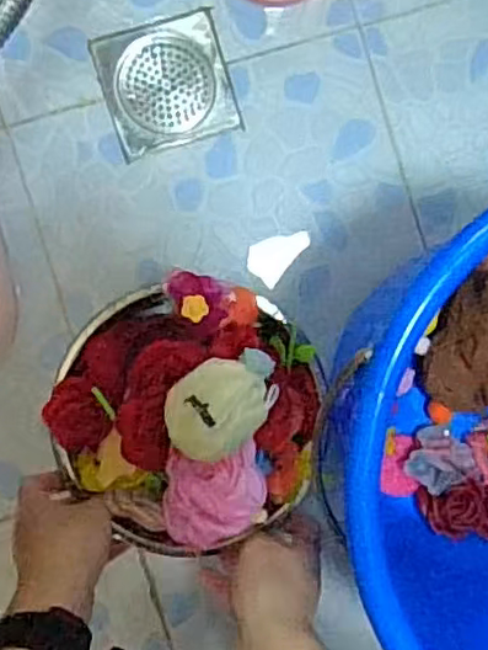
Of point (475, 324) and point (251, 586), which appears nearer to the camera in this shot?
point (251, 586)

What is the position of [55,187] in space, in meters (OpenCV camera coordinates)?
(-0.152, -0.111, 0.619)

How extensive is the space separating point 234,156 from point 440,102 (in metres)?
0.179

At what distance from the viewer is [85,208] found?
0.623 metres

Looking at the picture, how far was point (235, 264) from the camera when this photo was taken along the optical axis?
63.2 centimetres

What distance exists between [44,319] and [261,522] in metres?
0.236

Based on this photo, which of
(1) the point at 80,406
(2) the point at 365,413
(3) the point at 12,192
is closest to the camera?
(2) the point at 365,413

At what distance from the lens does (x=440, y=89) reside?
63.0cm

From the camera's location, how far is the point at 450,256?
13.92 inches

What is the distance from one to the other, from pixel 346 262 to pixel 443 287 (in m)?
0.294

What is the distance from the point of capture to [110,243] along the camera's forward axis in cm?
62.7

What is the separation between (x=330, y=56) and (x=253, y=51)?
0.208ft

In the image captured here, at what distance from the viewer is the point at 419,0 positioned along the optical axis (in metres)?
0.623

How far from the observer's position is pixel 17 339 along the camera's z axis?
2.032 feet

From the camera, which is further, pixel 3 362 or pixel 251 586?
pixel 3 362

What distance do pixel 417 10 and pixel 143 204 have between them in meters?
0.279

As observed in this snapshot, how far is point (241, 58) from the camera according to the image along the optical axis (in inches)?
24.45

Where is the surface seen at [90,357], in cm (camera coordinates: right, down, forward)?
(-10.8, 2.2, 54.5)

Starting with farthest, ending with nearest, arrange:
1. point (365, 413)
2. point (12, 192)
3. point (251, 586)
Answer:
point (12, 192) > point (251, 586) > point (365, 413)

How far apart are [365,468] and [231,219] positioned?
32.1 cm

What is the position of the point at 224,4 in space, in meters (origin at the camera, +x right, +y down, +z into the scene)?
(-0.016, -0.262, 0.617)

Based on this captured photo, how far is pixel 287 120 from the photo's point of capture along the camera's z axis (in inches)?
24.53
